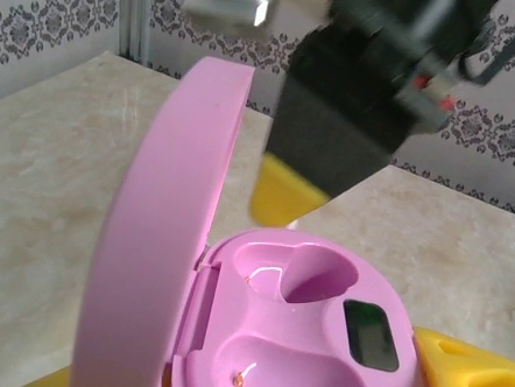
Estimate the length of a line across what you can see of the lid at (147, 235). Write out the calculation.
True span ≈ 1.2 cm
Edges: (104, 223), (201, 252)
Span in pixels = √((201 − 104)² + (252 − 223)²) = 101 px
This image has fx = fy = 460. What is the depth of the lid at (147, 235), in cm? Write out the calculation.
Depth = focal length × true span ÷ span in pixels = 460 × 1.2 ÷ 101 = 5.5 cm
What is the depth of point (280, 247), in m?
0.095
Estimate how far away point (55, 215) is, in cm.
46.5
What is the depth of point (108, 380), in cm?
5.5
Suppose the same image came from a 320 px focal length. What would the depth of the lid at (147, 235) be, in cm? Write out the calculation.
Depth = focal length × true span ÷ span in pixels = 320 × 1.2 ÷ 101 = 3.8 cm
